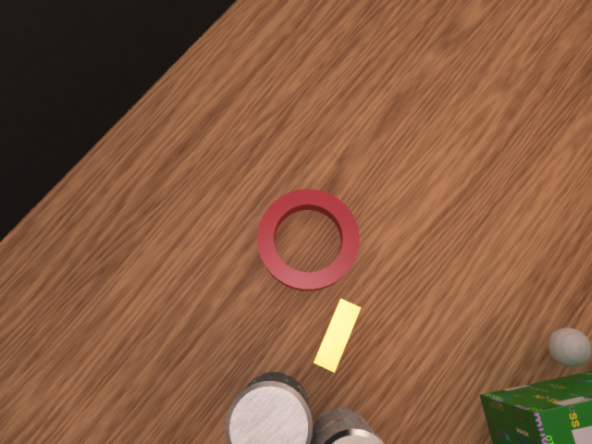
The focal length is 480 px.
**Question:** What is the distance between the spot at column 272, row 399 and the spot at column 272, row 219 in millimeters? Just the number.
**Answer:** 197

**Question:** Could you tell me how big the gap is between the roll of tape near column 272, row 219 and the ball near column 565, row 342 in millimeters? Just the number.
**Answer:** 222

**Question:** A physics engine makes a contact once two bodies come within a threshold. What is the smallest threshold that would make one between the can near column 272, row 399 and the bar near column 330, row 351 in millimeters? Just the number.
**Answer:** 26

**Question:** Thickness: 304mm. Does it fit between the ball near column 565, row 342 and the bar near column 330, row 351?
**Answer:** No

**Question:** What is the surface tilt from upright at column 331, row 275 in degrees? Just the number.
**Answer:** 90

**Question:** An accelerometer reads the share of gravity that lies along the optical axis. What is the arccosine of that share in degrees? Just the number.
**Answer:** 13

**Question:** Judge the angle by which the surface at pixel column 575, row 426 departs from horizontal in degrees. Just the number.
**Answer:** 0

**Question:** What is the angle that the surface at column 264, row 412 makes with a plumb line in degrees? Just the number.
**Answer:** 90

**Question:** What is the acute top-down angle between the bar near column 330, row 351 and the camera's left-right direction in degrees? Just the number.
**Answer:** 66

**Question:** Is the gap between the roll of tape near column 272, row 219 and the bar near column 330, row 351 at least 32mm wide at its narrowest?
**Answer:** No

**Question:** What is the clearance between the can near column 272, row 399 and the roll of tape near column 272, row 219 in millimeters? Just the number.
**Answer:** 90

